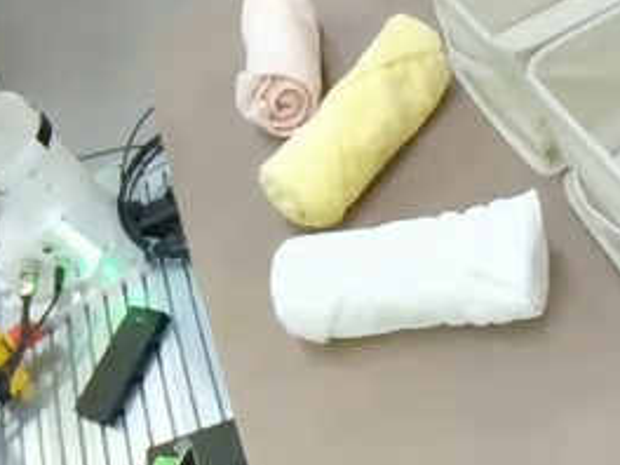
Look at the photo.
Where along the depth axis is pixel 475,81, counting from the camera (cm)? Digits only. 75.8
depth from camera for pixel 496,69
Give it in cm. Digits only. 66.9
Would you say pixel 123,426 or pixel 254,252 is farther from the camera? pixel 123,426
Kindly provide the distance between pixel 475,81 and pixel 327,85. Give it in cm. Digits only. 20.9
What's the distance to pixel 327,85 from the camera position (cm)? Digits only. 91.9
Tell me the distance from the viewpoint to pixel 76,92. Give it in cm. Digits only. 301.1
Give the depth of pixel 529,294 relative to the camera. Give it in cm. Digits only. 58.5
